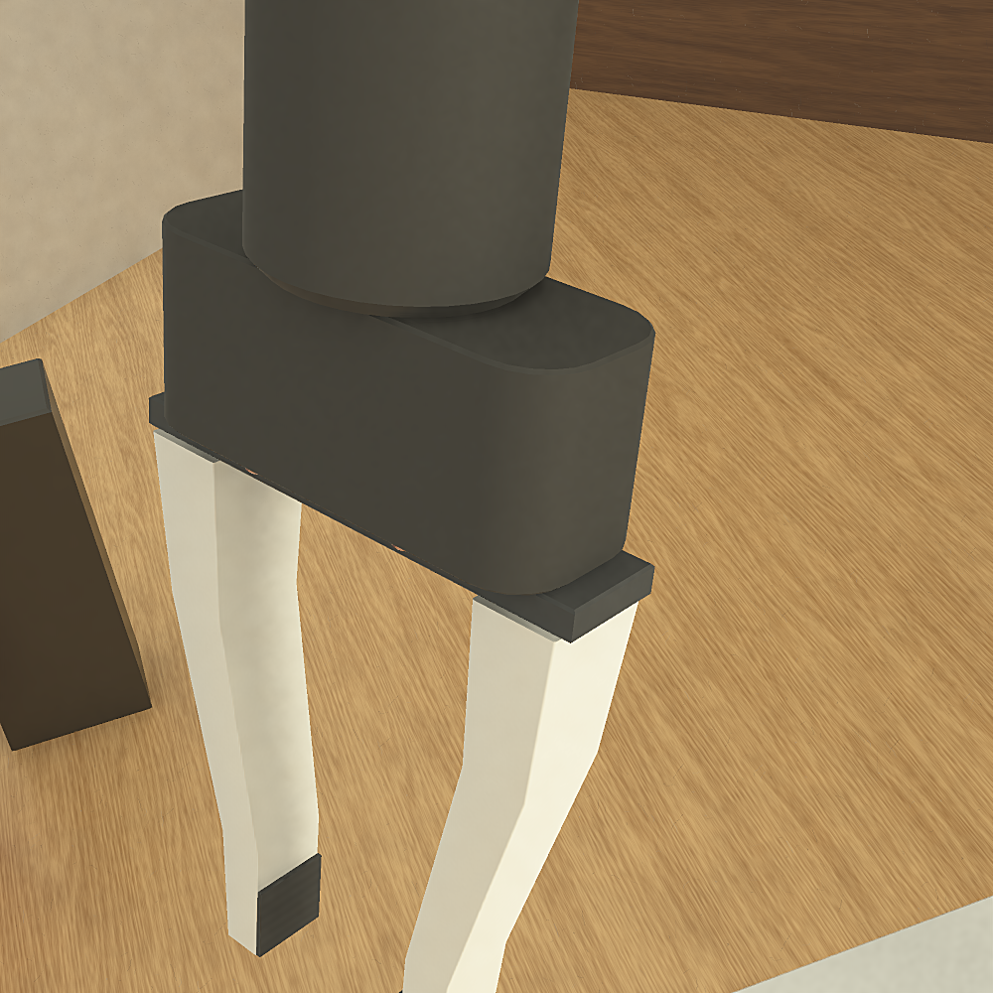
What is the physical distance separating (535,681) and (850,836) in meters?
1.449

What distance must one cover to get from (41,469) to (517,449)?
5.141 feet

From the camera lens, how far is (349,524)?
0.262 m

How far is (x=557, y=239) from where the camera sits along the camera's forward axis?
2846 mm

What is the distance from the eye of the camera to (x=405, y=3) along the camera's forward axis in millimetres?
208

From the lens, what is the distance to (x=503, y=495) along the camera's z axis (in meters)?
0.229

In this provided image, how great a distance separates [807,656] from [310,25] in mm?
1695

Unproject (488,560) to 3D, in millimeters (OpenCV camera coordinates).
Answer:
(-1, 9, 235)

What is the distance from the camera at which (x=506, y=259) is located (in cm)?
23.2

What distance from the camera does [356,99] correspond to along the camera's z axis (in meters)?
0.215

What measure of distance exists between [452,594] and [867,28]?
1.561 meters

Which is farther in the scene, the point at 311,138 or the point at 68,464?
the point at 68,464

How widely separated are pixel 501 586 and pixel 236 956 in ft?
4.756

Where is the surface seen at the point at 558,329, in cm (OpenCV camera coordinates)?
(0.9, -2.5, 23.4)

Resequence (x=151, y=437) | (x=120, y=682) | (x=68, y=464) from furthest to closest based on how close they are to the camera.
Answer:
(x=151, y=437)
(x=120, y=682)
(x=68, y=464)

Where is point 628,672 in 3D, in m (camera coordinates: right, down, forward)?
(0.155, 0.207, 1.863)

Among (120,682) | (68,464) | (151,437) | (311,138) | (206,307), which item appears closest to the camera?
(311,138)

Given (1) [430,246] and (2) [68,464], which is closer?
(1) [430,246]

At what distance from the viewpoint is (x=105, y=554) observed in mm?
1898

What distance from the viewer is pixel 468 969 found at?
29.2 cm

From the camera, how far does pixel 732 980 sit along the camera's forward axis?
1.488 m

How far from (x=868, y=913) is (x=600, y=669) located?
4.505 feet
